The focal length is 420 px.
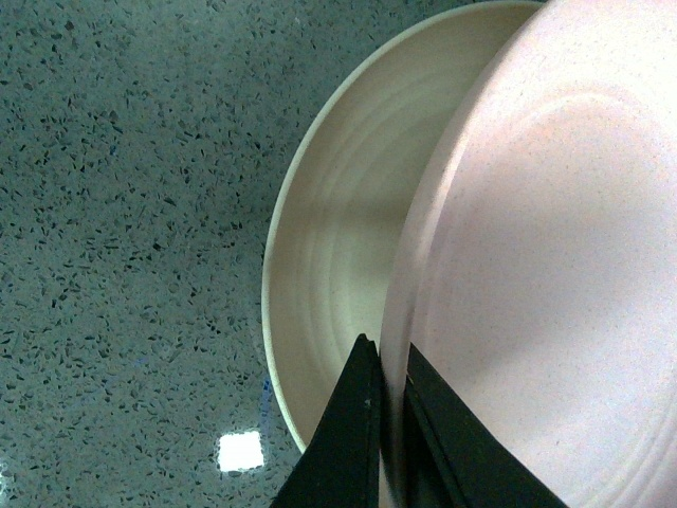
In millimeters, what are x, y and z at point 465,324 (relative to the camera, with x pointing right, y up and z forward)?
(36, -18, 120)

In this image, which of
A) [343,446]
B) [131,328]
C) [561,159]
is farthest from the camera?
[131,328]

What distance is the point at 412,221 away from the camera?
0.263ft

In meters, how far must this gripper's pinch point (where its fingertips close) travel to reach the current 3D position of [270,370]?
0.047

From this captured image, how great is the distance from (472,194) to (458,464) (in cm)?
7.4

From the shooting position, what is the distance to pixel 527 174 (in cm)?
12.4

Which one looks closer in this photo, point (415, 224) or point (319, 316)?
point (415, 224)

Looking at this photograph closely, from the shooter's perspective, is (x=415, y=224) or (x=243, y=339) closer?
(x=415, y=224)

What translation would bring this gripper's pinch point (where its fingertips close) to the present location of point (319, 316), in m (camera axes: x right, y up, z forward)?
(-0.016, 0.000, 0.061)

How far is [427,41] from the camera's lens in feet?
0.481

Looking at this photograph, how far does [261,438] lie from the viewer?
0.544 feet

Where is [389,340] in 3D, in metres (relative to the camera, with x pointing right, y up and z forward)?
(0.010, -0.016, 0.084)

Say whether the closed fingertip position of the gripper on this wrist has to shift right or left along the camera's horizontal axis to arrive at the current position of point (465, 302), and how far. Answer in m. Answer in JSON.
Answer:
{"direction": "right", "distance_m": 0.027}

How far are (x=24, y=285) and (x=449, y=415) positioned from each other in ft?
0.465

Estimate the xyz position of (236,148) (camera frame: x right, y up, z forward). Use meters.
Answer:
(-0.038, 0.042, 0.159)

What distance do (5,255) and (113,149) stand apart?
0.049m

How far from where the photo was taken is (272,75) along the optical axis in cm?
16.2

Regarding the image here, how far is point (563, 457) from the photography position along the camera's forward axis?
0.144 metres

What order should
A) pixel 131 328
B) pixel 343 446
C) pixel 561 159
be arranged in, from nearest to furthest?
pixel 343 446 → pixel 561 159 → pixel 131 328

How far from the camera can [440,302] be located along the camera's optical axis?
0.115 meters

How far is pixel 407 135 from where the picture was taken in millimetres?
170

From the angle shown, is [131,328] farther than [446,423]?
Yes

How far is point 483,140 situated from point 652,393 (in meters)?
0.129

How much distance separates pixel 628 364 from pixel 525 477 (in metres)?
0.125

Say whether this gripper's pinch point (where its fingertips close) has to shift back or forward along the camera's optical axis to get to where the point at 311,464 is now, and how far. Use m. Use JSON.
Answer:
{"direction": "back", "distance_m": 0.040}

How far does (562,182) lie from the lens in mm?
131

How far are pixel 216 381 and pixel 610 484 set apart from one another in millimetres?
152
